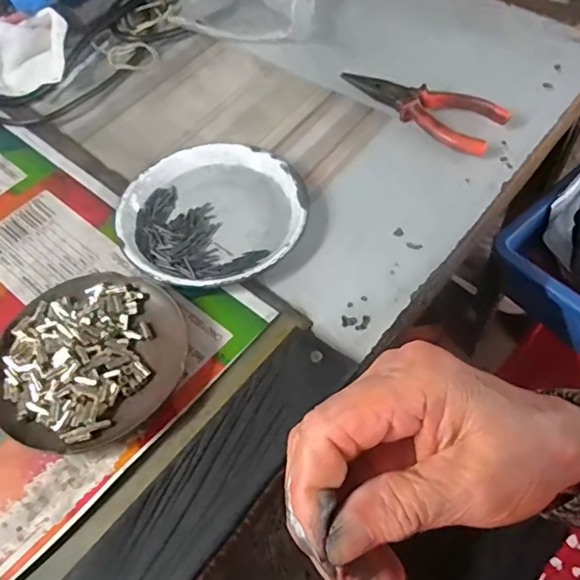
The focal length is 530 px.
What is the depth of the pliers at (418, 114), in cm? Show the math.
Edge pixels: (343, 73), (500, 124)
True size parallel to the image plane ≈ 14.0 cm
Size in the image = √((500 - 343)² + (124 - 73)²) = 165 px
Depth = focal length × true size / size in the image = 530 × 14.0 / 165 = 45.0 cm
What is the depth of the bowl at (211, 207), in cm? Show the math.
Edge pixels: (115, 211), (308, 211)
True size parallel to the image plane ≈ 14.2 cm
Size in the image = 308 - 115 = 193 px
Depth = focal length × true size / size in the image = 530 × 14.2 / 193 = 39.0 cm
